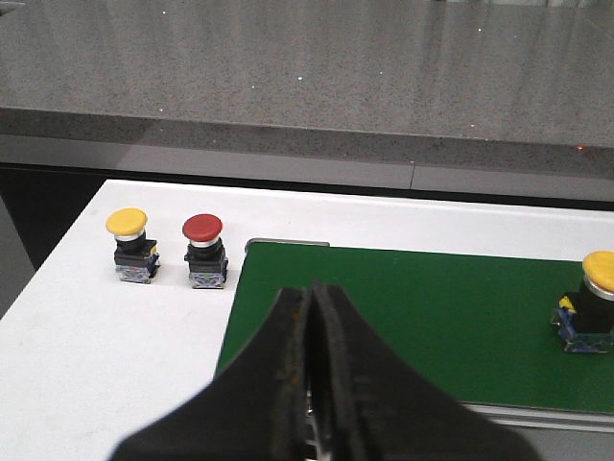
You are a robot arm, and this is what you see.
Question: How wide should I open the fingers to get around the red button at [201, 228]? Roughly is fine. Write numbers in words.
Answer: Thirty-eight millimetres

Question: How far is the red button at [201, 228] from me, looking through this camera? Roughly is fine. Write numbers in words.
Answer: Four hundred sixty millimetres

